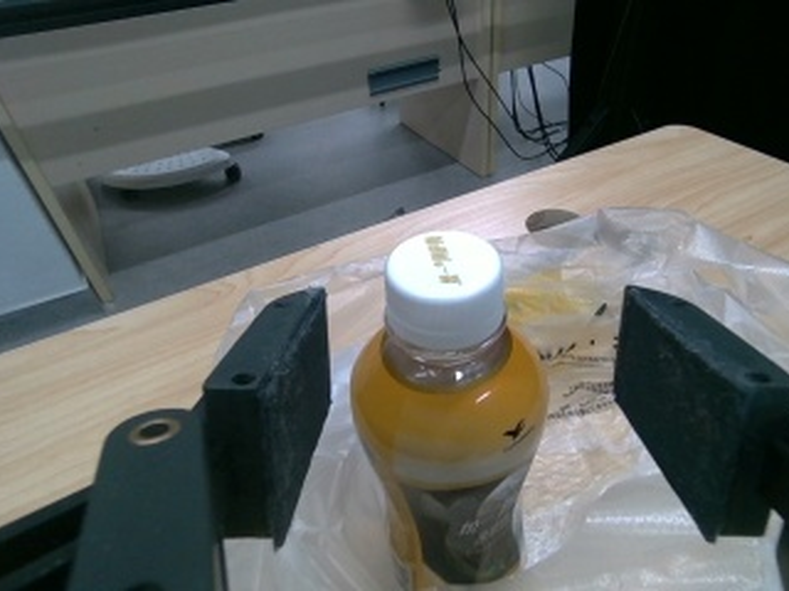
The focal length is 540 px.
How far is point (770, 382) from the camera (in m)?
0.067
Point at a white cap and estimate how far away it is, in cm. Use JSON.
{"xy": [447, 306], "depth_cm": 12.4}
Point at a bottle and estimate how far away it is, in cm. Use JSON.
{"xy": [447, 377], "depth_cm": 13.7}
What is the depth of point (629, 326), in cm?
9.7
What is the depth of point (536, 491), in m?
0.256
